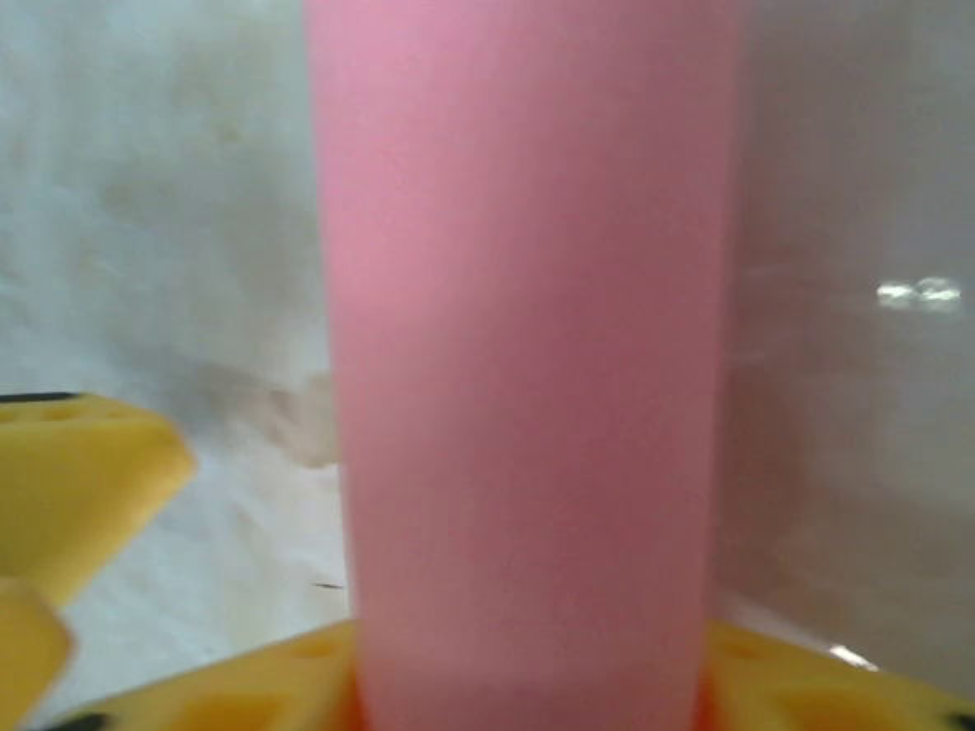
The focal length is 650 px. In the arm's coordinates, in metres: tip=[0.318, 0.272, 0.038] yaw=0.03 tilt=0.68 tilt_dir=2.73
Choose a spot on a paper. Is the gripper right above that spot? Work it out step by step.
Paper: pixel (527, 363)
Going straight down, the gripper lands at: (532, 646)
Offset right in the picture: about 0.015 m
Offset up in the picture: about 0.045 m
Picture right, in the arm's axes = (cos(yaw), sin(yaw)) = (cos(0.03), sin(0.03)) = (1.000, 0.030)
Picture up, in the arm's axes = (-sin(yaw), cos(yaw)) = (-0.030, 1.000)
Move = offset right * picture right + offset up * picture up = 0.015 * (1.000, 0.030) + 0.045 * (-0.030, 1.000) = (0.014, 0.045) m
Target = tip + move = (0.318, 0.272) + (0.014, 0.045) = (0.332, 0.317) m
Distance to move = sqrt(0.014^2 + 0.045^2) = 0.047 m
Lined up (within 0.02 m)? 0.047 >= 0.02, so no
